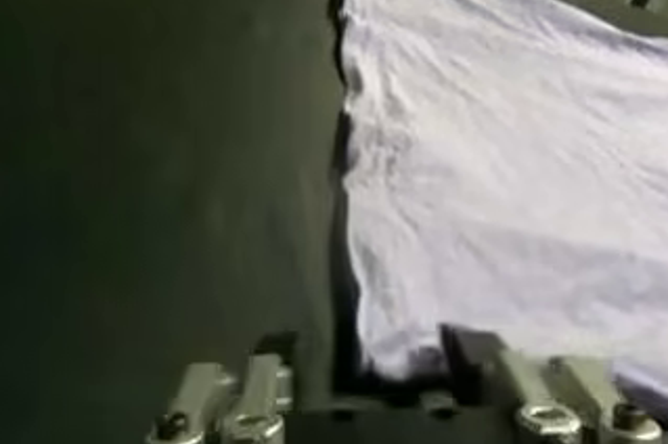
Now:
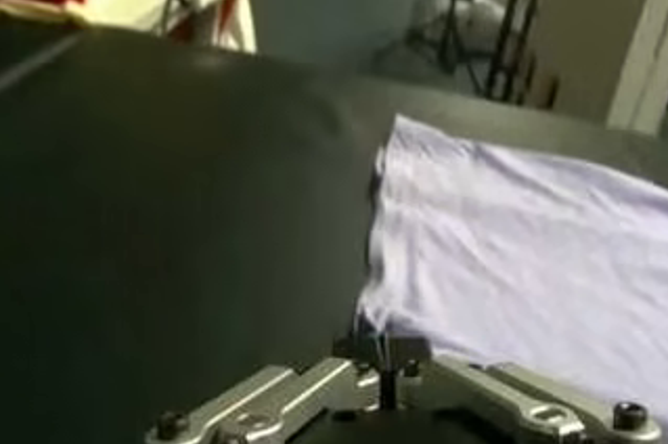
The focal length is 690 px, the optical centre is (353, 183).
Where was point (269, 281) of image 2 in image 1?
[207, 114]
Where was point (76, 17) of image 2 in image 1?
out of view
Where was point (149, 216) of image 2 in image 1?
[70, 39]
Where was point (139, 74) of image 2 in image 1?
out of view
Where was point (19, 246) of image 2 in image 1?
out of view
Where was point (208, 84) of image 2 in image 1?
out of view
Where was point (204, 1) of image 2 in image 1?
out of view
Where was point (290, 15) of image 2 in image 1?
out of view
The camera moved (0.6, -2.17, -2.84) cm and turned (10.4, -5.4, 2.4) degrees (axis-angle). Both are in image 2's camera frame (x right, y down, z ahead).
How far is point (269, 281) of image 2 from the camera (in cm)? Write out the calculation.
Same point in image 1: (207, 114)
Lens distortion: small
Without the rotation = (207, 114) rotated by (-10.4, 5.4, -2.4) degrees = (274, 244)
Parallax in y = 244 - 281 = -37 px
Pixels from centre = 244 - 183 = 61 px
Depth = (focal length × move down - pixels from centre × move ahead) / parallax = (690 × (-2.17) - 61 × (-2.84)) / (-37) = (-1497.3 - (-173.24)) / (-37) = -1324.06 / (-37) = 35.8 cm
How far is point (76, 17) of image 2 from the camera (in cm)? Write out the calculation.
Same point in image 1: out of view, so can't triangulate
Depth ≈ 65.2 cm
